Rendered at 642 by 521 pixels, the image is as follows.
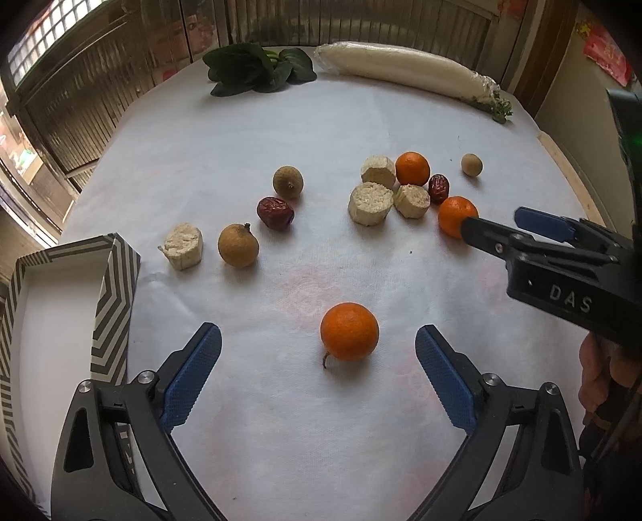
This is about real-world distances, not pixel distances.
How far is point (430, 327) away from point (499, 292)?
0.102m

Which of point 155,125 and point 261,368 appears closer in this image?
point 261,368

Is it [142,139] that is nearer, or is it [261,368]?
[261,368]

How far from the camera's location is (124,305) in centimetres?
13.4

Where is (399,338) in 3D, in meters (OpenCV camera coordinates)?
(0.050, 0.047, 0.141)

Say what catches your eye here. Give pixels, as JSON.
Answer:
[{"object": "red paper hanging", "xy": [606, 54]}]

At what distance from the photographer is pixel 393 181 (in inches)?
7.18

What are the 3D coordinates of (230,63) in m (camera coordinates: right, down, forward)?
(-0.128, -0.290, 0.258)

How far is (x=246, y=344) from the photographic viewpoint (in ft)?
0.452

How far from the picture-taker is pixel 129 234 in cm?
17.3

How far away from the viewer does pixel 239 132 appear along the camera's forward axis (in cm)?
23.2

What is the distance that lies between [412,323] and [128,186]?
11.73 inches

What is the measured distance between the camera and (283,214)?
16.4cm

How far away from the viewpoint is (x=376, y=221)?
0.563ft

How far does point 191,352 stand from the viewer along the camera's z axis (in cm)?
8.5

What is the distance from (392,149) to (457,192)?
7.7 centimetres

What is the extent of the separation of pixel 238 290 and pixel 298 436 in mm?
98

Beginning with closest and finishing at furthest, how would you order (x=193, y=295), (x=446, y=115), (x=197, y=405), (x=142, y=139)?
(x=197, y=405) < (x=193, y=295) < (x=142, y=139) < (x=446, y=115)
